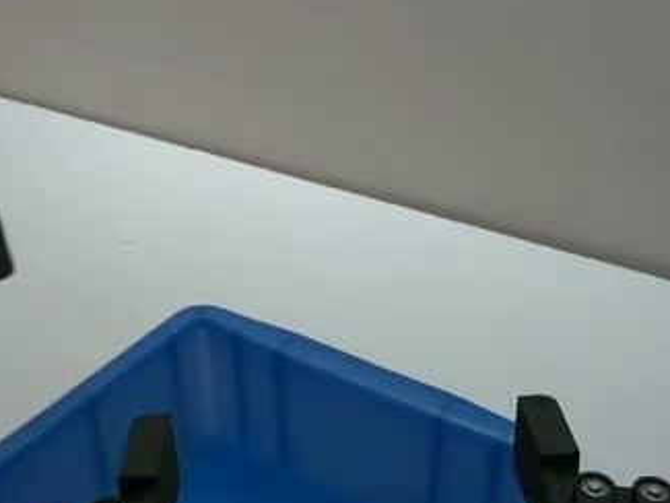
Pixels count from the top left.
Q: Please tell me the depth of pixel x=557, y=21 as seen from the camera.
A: 47.3 cm
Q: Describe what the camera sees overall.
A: An open blue bin with raised sides sits on a plain white surface, with a grey-brown area beyond the surface's edge. Black gripper parts show along the bottom of the photo, and a small dark object is cut off at the left edge.
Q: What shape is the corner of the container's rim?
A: Rounded
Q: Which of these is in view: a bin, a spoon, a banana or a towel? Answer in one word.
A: Bin
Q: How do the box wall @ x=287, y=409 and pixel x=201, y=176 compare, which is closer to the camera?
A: the box wall @ x=287, y=409
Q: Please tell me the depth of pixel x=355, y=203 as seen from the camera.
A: 58.5 cm
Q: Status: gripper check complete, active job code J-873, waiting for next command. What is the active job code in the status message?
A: The active job code is J-873.
